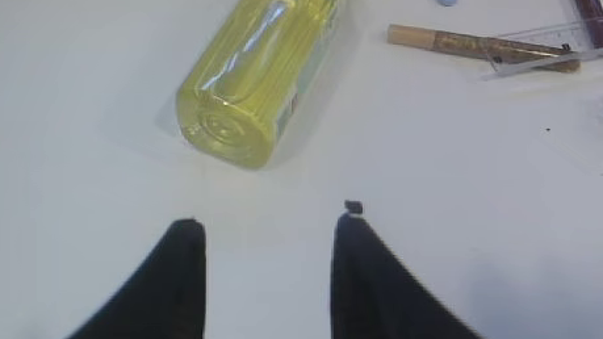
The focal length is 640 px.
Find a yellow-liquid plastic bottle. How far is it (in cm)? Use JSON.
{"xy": [239, 95], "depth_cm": 36.0}
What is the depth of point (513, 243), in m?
0.370
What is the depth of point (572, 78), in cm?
44.2
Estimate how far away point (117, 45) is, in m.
0.457
